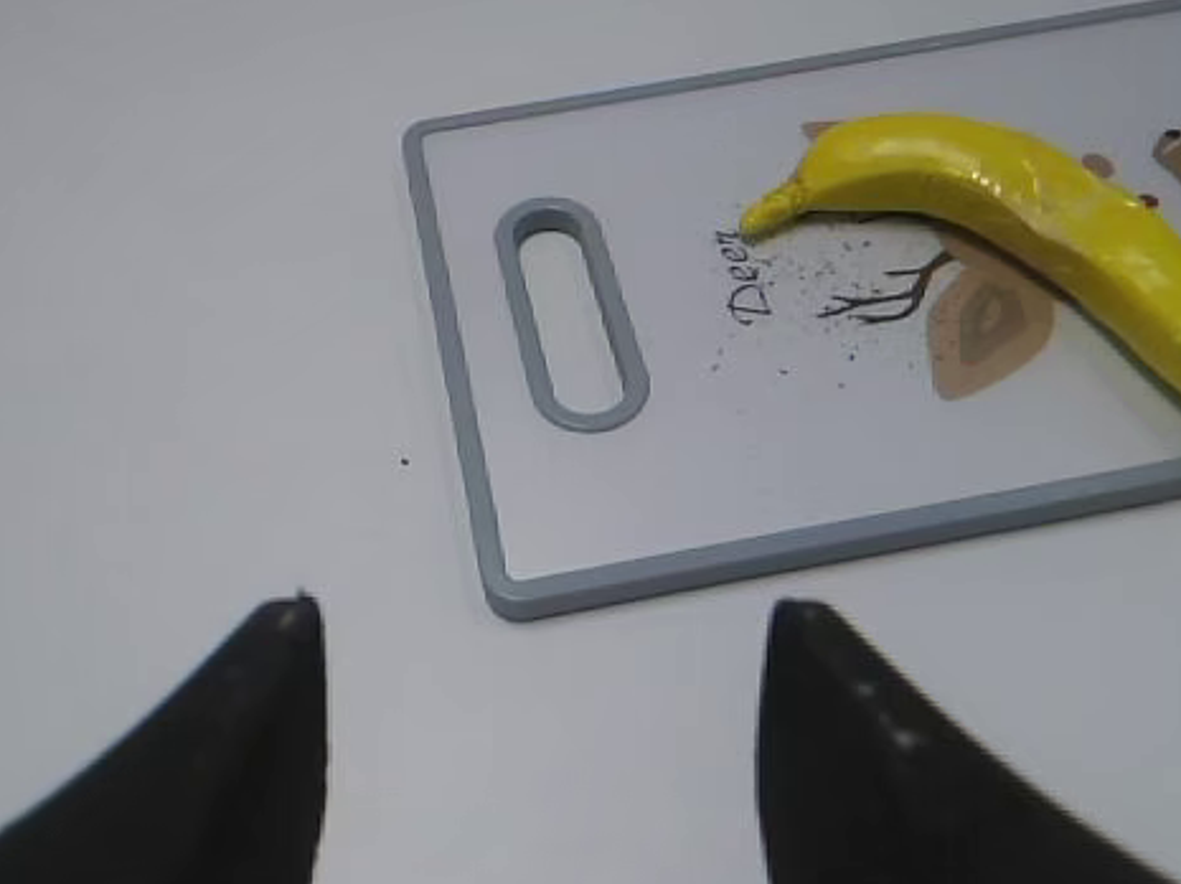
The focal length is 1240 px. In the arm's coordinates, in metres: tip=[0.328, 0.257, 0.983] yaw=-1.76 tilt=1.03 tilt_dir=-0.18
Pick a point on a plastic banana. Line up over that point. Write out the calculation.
Plastic banana: pixel (1062, 240)
Going straight down, the gripper lands: below the image
Gap right in the image ≈ 0.175 m
Gap up in the image ≈ 0.246 m
Image right, in the arm's axes = (cos(yaw), sin(yaw)) = (cos(-1.76), sin(-1.76)) = (-0.188, -0.982)
Image up, in the arm's axes = (-sin(yaw), cos(yaw)) = (0.982, -0.188)
Move = gap right × image right + gap up × image up = 0.175 × (-0.188, -0.982) + 0.246 × (0.982, -0.188) = (0.209, -0.218) m
New position = tip + move = (0.328, 0.257) + (0.209, -0.218) = (0.537, 0.039) m
Distance to move = √(0.209² + (-0.218)²) = 0.302 m
Lined up before the move (within 0.02 m)? 0.302 ≥ 0.02, so no
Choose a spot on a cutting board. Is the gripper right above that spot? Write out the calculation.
Cutting board: pixel (466, 374)
Going straight down, the gripper lands: below the image
Gap right in the image ≈ -0.025 m
Gap up in the image ≈ 0.215 m
Image right, in the arm's axes = (cos(yaw), sin(yaw)) = (cos(-1.76), sin(-1.76)) = (-0.188, -0.982)
Image up, in the arm's axes = (-sin(yaw), cos(yaw)) = (0.982, -0.188)
Move = gap right × image right + gap up × image up = -0.025 × (-0.188, -0.982) + 0.215 × (0.982, -0.188) = (0.216, -0.016) m
New position = tip + move = (0.328, 0.257) + (0.216, -0.016) = (0.544, 0.241) m
Distance to move = √(0.216² + (-0.016)²) = 0.217 m
Lined up (within 0.02 m)? 0.217 ≥ 0.02, so no
